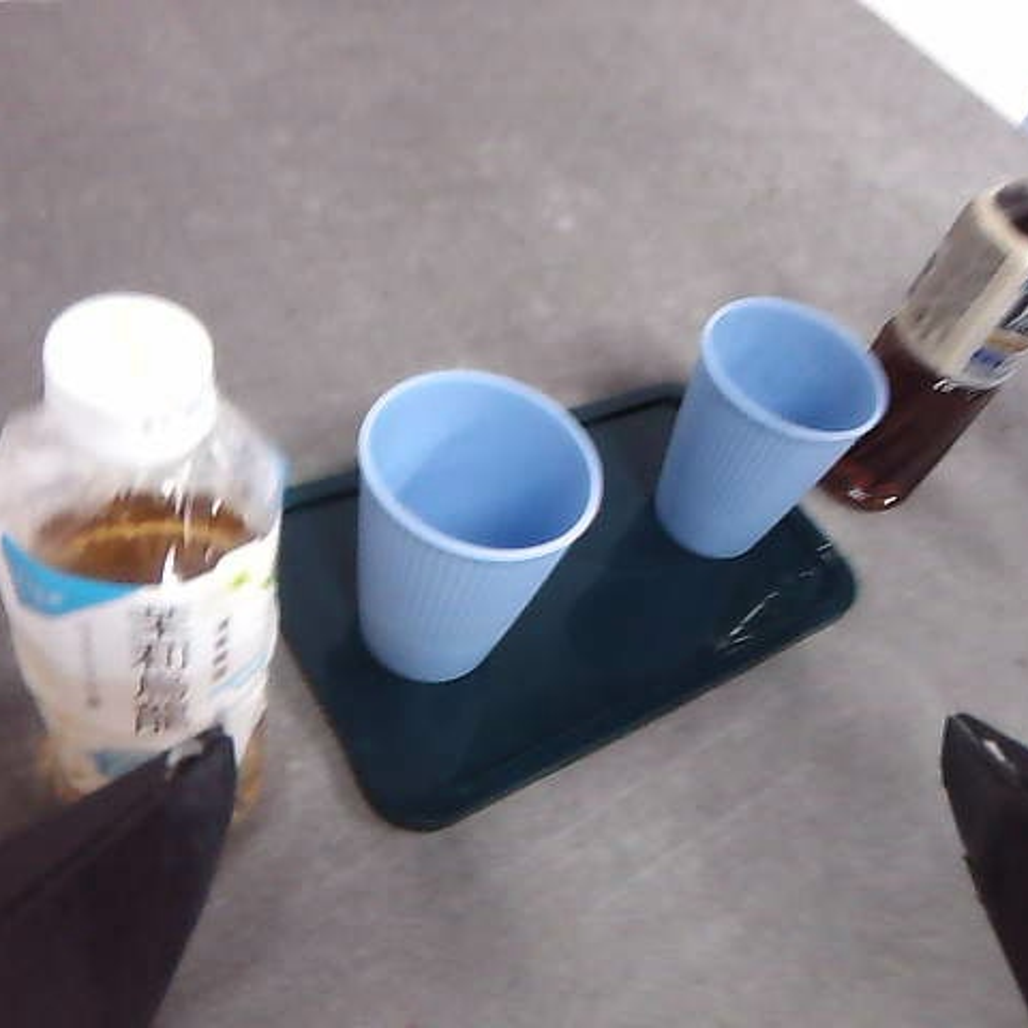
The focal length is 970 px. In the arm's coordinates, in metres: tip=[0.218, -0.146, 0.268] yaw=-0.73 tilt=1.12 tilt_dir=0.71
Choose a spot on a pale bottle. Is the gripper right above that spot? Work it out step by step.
Pale bottle: pixel (140, 536)
Going straight down, the gripper lands: below the picture
Offset right in the picture ≈ -0.082 m
Offset up in the picture ≈ 0.075 m
Picture right, in the arm's axes = (cos(yaw), sin(yaw)) = (cos(-0.73), sin(-0.73)) = (0.745, -0.667)
Picture up, in the arm's axes = (-sin(yaw), cos(yaw)) = (0.667, 0.745)
Move = offset right * picture right + offset up * picture up = -0.082 * (0.745, -0.667) + 0.075 * (0.667, 0.745) = (-0.011, 0.111) m
Target = tip + move = (0.218, -0.146) + (-0.011, 0.111) = (0.207, -0.035) m
Length of the move = sqrt((-0.011)^2 + 0.111^2) = 0.112 m
Lined up (within 0.02 m)? 0.112 >= 0.02, so no
